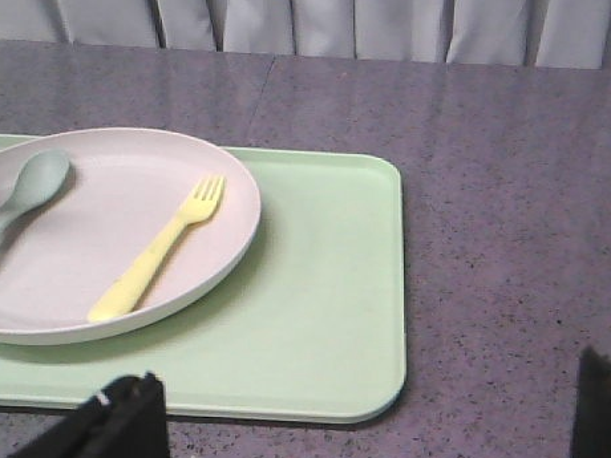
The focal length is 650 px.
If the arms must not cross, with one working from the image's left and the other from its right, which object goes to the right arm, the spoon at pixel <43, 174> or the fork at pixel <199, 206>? The fork.
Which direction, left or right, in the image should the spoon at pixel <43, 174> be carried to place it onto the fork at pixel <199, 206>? Right.
